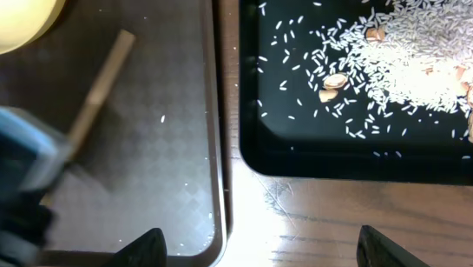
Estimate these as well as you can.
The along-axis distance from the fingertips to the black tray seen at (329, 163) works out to 15.2 centimetres.
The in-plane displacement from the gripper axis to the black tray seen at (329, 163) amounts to 6.4 centimetres to the right and 4.5 centimetres down.
